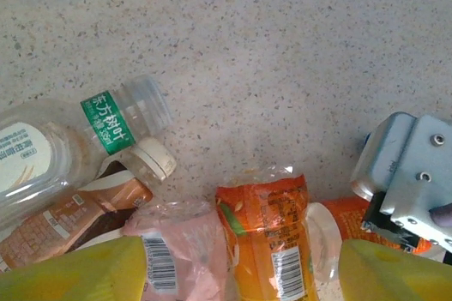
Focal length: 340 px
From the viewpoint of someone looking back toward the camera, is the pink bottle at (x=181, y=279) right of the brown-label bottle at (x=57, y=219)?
no
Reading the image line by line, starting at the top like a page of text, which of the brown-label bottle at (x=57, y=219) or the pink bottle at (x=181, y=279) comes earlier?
the brown-label bottle
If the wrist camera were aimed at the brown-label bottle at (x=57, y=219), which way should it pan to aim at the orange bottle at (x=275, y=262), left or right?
right
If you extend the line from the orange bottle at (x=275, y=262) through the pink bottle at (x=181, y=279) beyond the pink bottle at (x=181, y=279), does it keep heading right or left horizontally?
left
